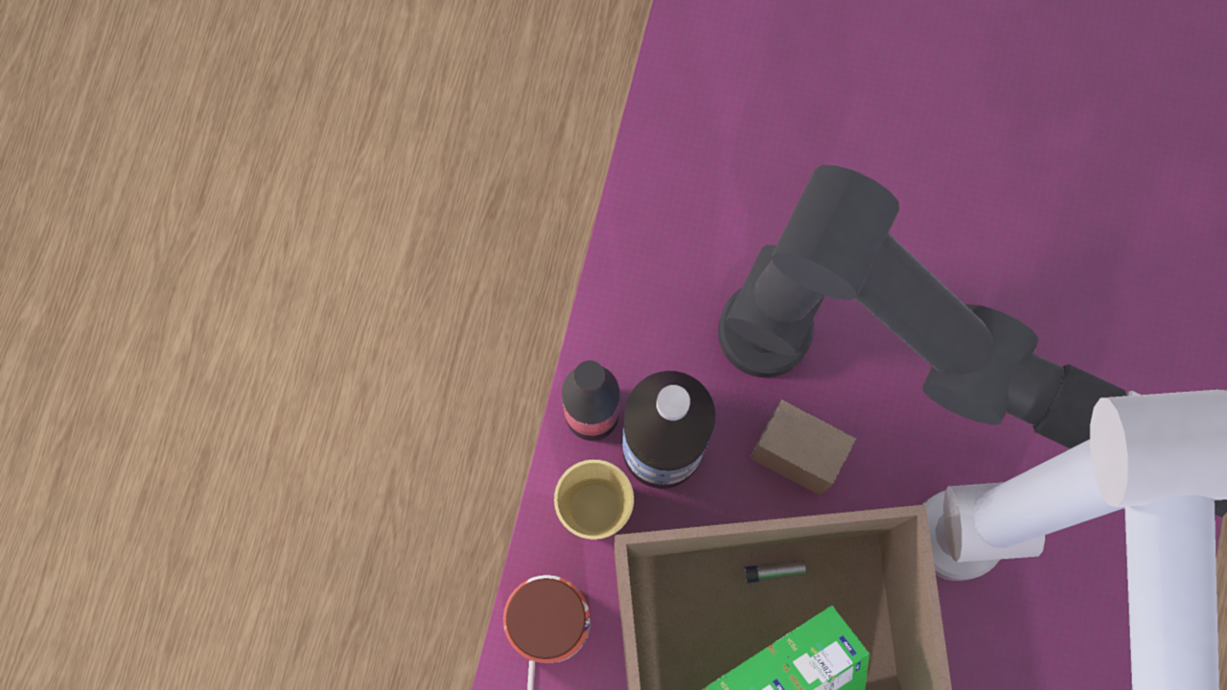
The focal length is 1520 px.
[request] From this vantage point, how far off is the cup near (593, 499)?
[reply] The cup near (593, 499) appears at a camera distance of 5.5 ft.
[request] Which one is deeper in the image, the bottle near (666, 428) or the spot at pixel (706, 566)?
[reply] Between the spot at pixel (706, 566) and the bottle near (666, 428), the one lying at greater depth is the spot at pixel (706, 566).
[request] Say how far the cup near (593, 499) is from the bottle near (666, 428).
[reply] Measured in 3D, the distance from the cup near (593, 499) to the bottle near (666, 428) is 0.9 ft.
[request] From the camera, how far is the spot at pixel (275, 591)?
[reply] The z-distance from the camera to the spot at pixel (275, 591) is 7.9 ft.
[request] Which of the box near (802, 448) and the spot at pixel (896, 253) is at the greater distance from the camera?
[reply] Between the box near (802, 448) and the spot at pixel (896, 253), the one lying at greater depth is the box near (802, 448).
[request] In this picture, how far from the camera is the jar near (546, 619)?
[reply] Along the camera's viewing axis, the jar near (546, 619) is 5.1 ft out.
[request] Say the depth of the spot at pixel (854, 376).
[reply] The camera sees the spot at pixel (854, 376) at a depth of 5.6 ft.
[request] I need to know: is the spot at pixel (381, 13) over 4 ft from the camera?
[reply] yes
